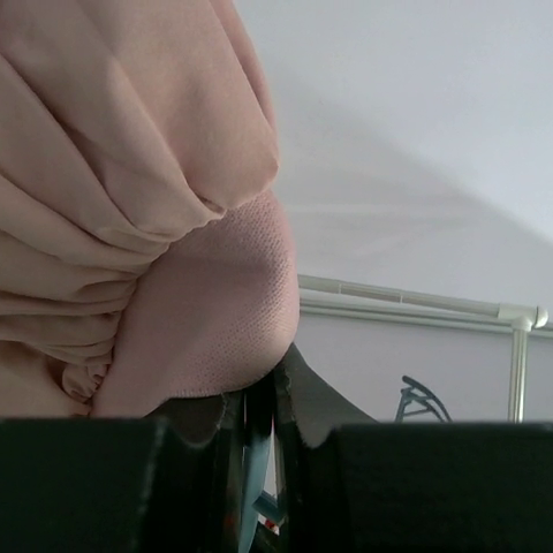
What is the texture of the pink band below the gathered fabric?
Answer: Fine ribbed knit
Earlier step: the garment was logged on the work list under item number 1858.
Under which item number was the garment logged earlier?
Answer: The garment was logged under item number 1858.
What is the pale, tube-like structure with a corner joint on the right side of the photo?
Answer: It looks like a rail or frame made of pale tubes, like part of a clothes rack.
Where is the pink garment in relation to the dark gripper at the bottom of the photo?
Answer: Above it
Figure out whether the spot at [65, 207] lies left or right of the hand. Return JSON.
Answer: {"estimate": "left"}
